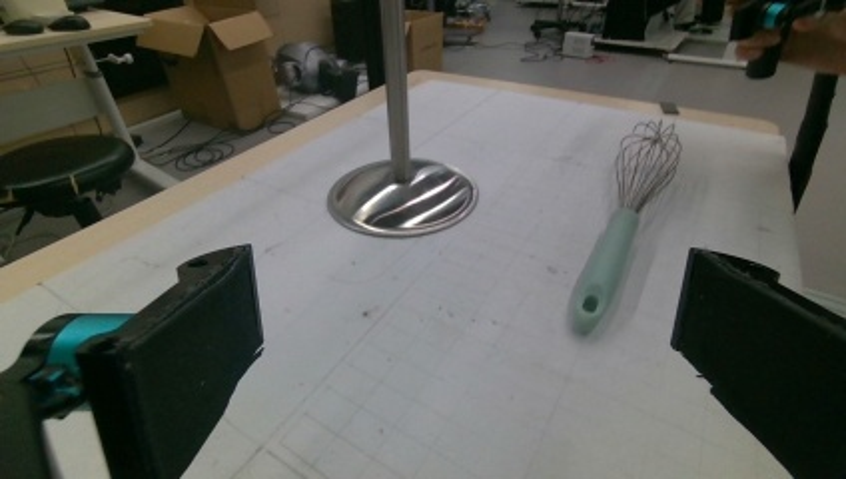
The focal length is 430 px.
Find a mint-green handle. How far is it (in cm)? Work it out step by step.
Location: (603, 268)
Edge pixels: (587, 263), (620, 277)
Apparent size = √((620 - 587)² + (277 - 263)²) = 36 px
Physical size ≈ 2.4 cm
Distance = focal length · physical size / apparent size = 430 · 2.4 / 36 = 28.7 cm
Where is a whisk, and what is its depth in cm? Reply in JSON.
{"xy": [651, 146], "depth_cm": 51.0}
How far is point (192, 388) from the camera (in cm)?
6.5
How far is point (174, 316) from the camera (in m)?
0.06
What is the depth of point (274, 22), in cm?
251.2
